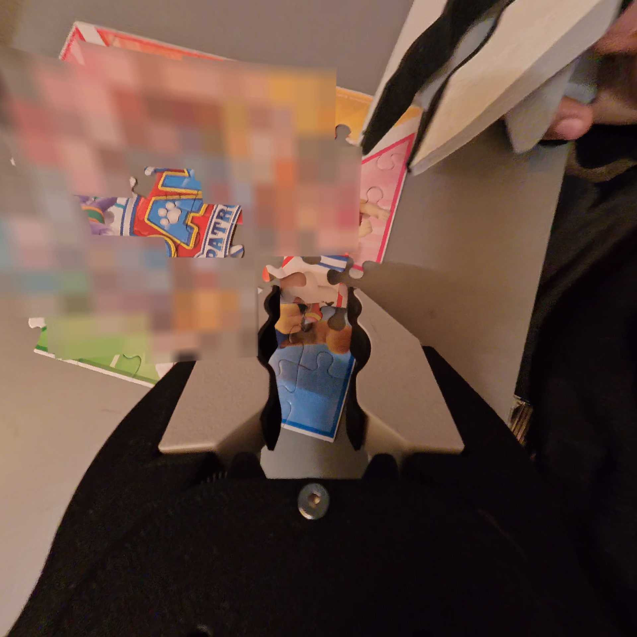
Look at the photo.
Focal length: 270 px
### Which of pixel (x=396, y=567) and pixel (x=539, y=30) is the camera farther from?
pixel (x=539, y=30)

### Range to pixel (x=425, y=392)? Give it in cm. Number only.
7.7

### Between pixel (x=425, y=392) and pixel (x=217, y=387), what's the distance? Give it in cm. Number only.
6.1

